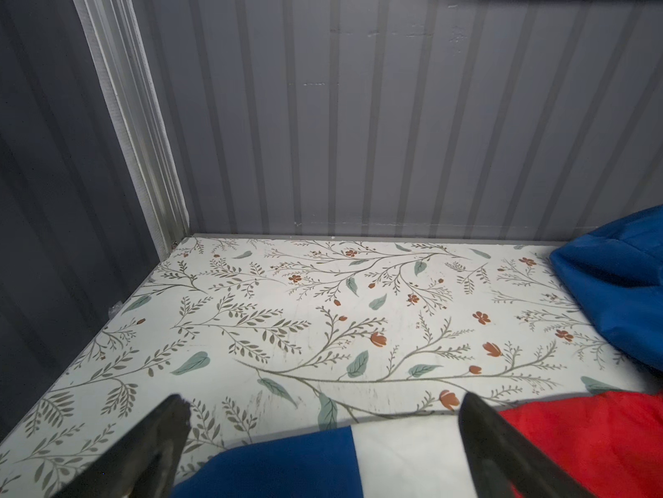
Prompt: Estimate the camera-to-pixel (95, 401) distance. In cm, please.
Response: approximately 21.8 cm

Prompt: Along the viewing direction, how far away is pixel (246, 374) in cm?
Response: approximately 24.2 cm

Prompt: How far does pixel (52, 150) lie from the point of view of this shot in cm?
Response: approximately 27.4 cm

